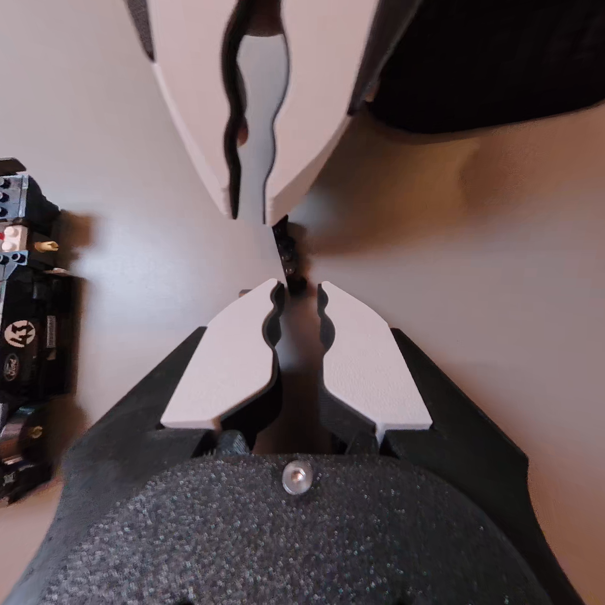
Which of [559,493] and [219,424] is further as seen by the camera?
[559,493]

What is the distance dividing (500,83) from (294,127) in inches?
6.05

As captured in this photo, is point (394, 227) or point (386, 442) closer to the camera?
point (386, 442)

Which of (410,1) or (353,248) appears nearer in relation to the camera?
(410,1)

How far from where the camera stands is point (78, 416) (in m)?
0.134

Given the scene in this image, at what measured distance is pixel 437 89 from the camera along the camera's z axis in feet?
0.503

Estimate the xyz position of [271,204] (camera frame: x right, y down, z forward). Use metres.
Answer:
(-0.014, -0.042, 0.109)

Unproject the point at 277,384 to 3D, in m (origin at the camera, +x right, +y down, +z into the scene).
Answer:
(-0.007, 0.024, 0.075)

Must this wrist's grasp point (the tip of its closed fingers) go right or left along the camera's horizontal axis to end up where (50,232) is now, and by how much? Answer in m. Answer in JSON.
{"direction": "left", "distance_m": 0.144}

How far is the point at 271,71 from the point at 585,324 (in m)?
0.254

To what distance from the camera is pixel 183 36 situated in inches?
3.09

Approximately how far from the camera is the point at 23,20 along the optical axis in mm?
186

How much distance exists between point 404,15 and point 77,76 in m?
0.225

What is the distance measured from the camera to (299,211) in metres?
0.158

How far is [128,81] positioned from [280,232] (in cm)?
15.9

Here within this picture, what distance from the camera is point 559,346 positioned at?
14.1 cm

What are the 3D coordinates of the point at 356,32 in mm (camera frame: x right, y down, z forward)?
(16, -81, 76)

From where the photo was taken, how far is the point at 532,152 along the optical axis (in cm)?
16.5

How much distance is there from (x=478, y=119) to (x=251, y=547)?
0.232 metres

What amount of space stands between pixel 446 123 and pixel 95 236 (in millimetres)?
230

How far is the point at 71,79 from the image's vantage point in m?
0.176

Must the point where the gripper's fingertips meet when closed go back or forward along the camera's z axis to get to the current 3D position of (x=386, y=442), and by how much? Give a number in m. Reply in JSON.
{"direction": "back", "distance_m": 0.082}

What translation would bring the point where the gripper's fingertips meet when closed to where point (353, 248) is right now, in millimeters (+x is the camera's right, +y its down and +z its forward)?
(32, -23, 10)

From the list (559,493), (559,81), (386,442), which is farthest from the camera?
(559,81)

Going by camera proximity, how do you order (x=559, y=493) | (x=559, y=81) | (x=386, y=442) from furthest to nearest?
(x=559, y=81)
(x=559, y=493)
(x=386, y=442)

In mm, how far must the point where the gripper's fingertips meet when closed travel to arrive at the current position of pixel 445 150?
132

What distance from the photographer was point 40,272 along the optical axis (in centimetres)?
13.4
